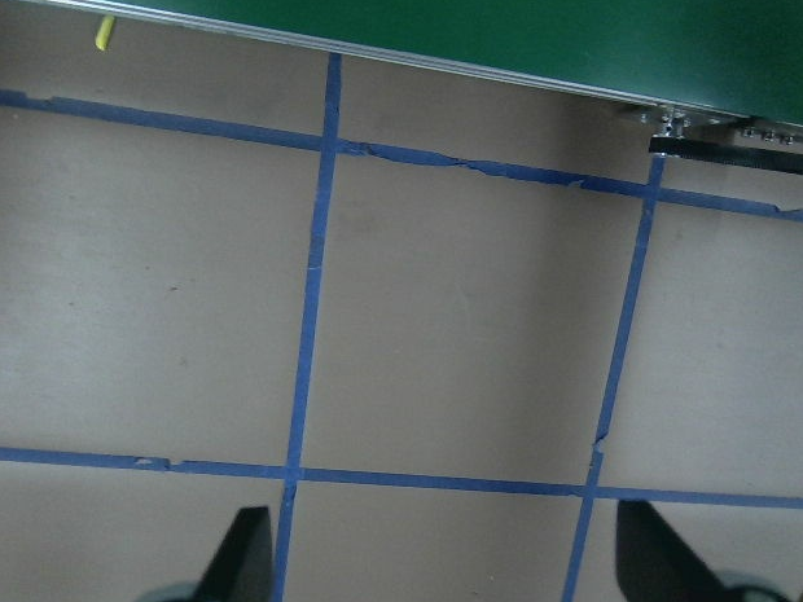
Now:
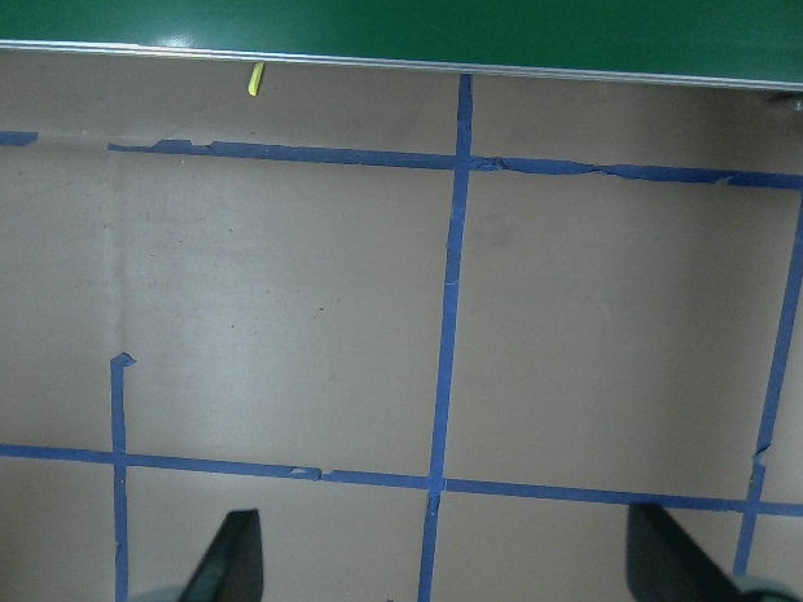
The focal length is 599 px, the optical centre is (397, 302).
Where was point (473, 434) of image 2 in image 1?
[331, 422]
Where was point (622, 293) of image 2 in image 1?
[480, 285]
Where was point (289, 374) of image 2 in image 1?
[135, 358]
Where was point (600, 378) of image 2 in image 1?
[457, 368]
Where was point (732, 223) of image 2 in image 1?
[582, 224]
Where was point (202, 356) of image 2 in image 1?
[34, 336]
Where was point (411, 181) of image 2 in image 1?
[275, 160]
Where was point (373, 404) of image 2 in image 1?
[227, 391]
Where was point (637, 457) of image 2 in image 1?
[489, 445]
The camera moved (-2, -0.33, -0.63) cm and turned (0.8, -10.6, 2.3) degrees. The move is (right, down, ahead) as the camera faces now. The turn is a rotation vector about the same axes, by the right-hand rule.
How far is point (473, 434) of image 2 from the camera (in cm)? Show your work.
Same point in image 1: (331, 422)
Lens distortion: small
Corrected for the turn = (331, 422) rotated by (-0.8, 10.6, -2.3) degrees = (447, 431)
Shift in x = 447 - 473 = -26 px
Pixels from centre = 447 - 397 = 50 px
Depth = (focal length × move right - pixels from centre × move ahead) / shift = (599 × (-2) - 50 × (-0.63)) / (-26) = (-1198 - (-31.5)) / (-26) = -1166.5 / (-26) = 44.9 cm
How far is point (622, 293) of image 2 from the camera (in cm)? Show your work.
Same point in image 1: (480, 285)
Lens distortion: small
Corrected for the turn = (480, 285) rotated by (-0.8, 10.6, -2.3) degrees = (597, 287)
Shift in x = 597 - 622 = -25 px
Pixels from centre = 597 - 397 = 200 px
Depth = (focal length × move right - pixels from centre × move ahead) / shift = (599 × (-2) - 200 × (-0.63)) / (-25) = (-1198 - (-126)) / (-25) = -1072 / (-25) = 42.9 cm
